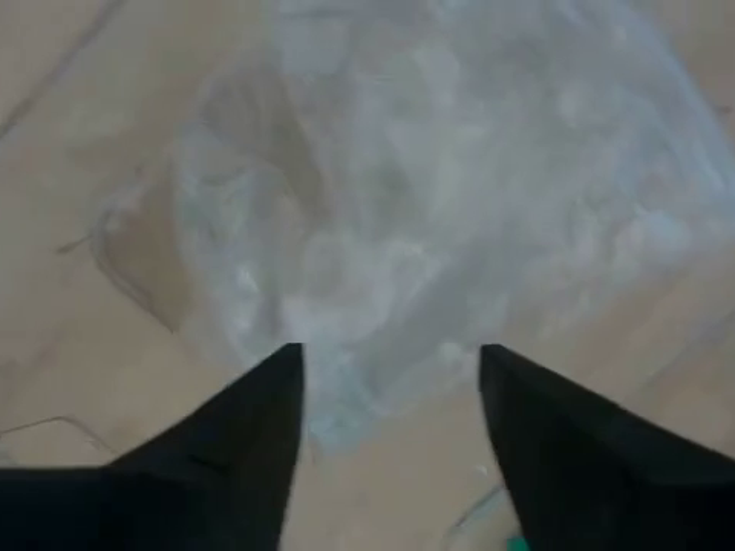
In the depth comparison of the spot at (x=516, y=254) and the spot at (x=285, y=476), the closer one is the spot at (x=285, y=476).
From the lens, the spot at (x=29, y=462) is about eight inches away.
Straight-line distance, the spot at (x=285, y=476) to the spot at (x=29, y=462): eight inches.
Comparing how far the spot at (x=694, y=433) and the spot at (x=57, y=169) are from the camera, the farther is the spot at (x=694, y=433).
